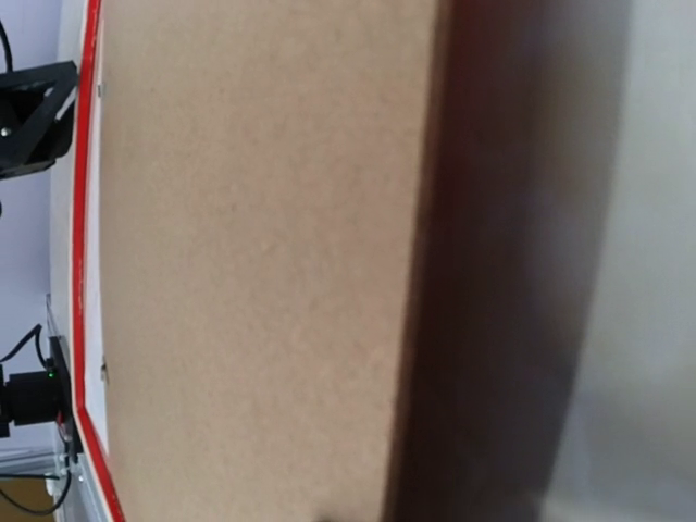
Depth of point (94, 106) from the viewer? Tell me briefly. 35.5 centimeters from the camera.
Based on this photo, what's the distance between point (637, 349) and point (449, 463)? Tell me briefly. Approximately 4.8 centimeters.
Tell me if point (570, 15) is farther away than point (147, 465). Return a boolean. false
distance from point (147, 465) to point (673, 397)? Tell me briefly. Roughly 25.6 centimeters in a straight line.
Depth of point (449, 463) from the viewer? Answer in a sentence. It's roughly 10.6 centimeters from the lens.
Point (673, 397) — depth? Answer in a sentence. It's 7.0 centimeters away.
